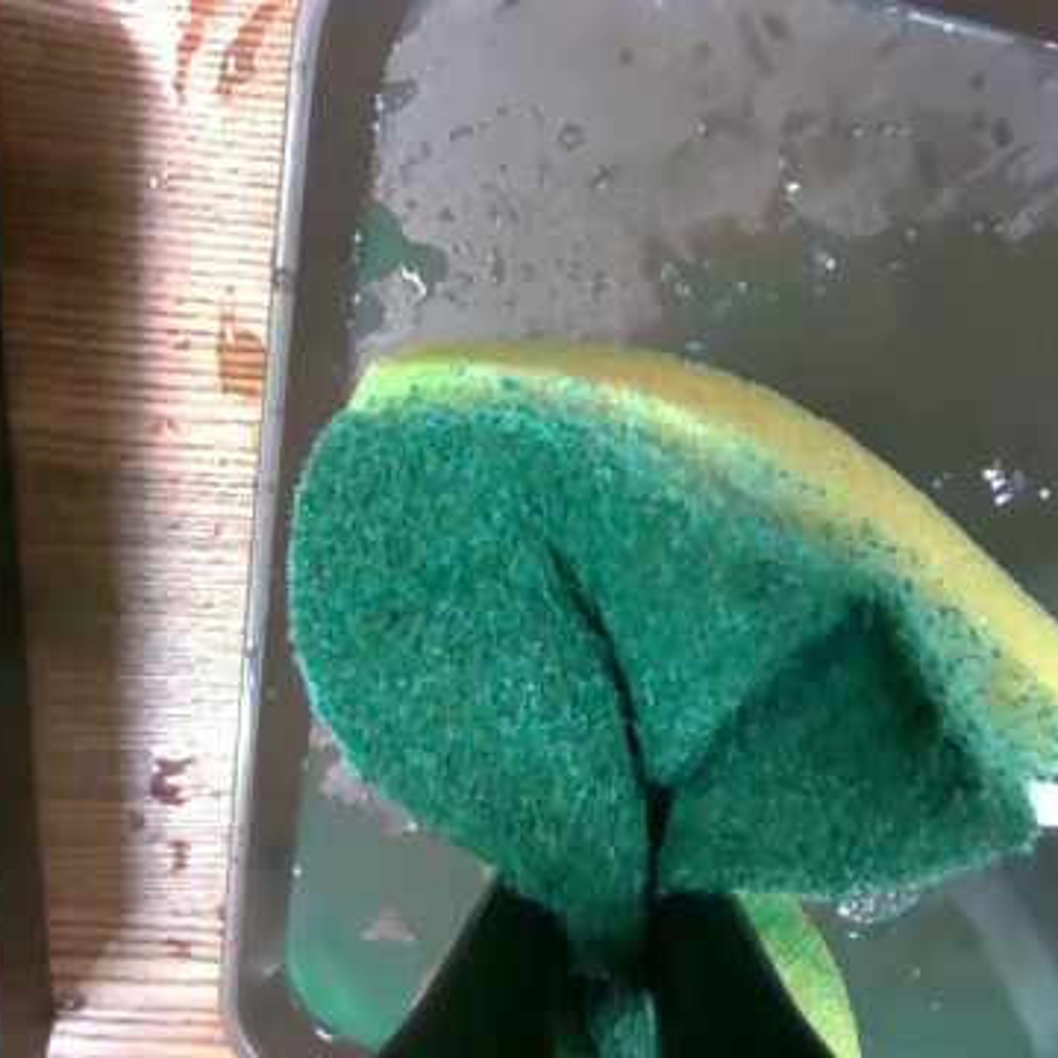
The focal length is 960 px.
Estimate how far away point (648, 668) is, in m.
0.08
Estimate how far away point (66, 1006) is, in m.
0.24
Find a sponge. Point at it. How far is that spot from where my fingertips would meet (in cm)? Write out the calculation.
Where the fingertips would meet: pixel (606, 869), depth ≈ 9.5 cm
Sponge: pixel (683, 665), depth ≈ 7.8 cm
Forward = object depth - fingertip depth = 7.8 - 9.5 = -1.7 cm
Right of the fingertips ≈ 0.6 cm
Down from the fingertips ≈ -2.3 cm
Total distance = √(forward² + right² + down²) = √((-1.7)² + 0.6² + (-2.3)²) = 2.9 cm
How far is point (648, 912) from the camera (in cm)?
7.8
